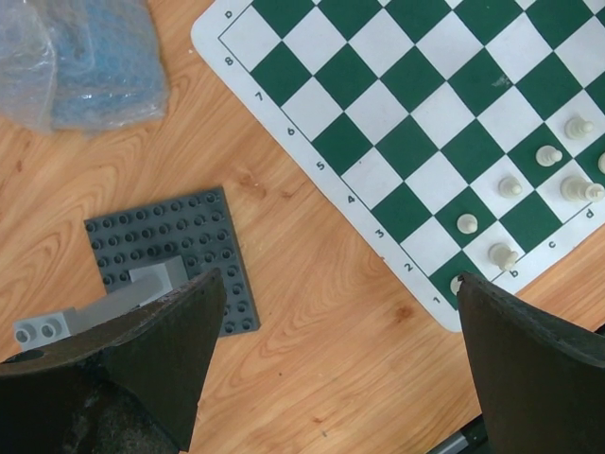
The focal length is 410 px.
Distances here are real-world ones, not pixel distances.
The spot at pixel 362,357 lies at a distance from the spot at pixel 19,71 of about 318 mm.
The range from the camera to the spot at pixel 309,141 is 335 mm.
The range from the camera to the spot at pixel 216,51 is 338 mm.
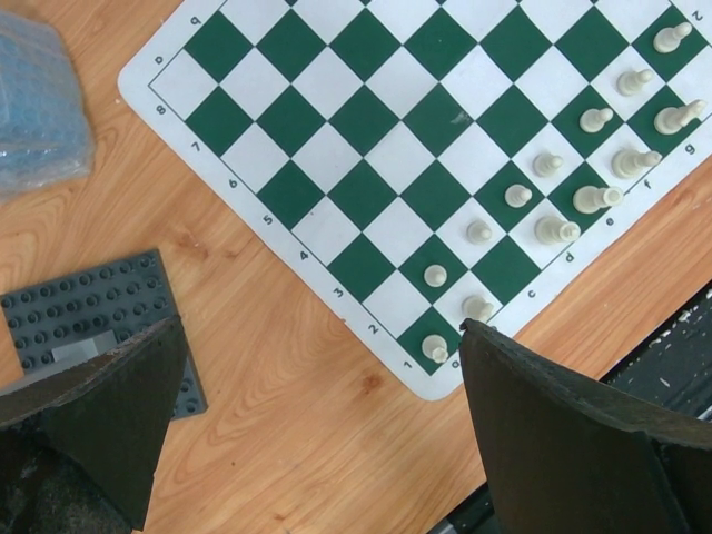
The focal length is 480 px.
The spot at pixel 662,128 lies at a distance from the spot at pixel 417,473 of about 303 mm.
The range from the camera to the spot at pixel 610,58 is 343 mm.
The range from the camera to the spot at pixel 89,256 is 351 mm.
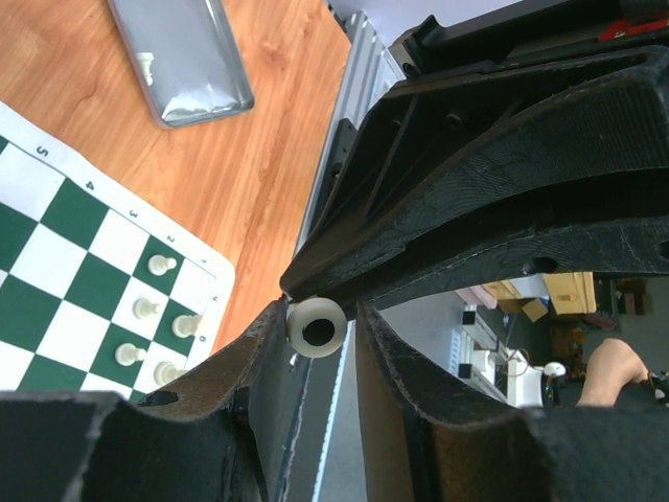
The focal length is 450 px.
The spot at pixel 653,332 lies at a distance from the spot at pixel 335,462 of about 4459 mm.
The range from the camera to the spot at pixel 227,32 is 436 mm.
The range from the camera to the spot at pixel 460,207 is 124 mm.
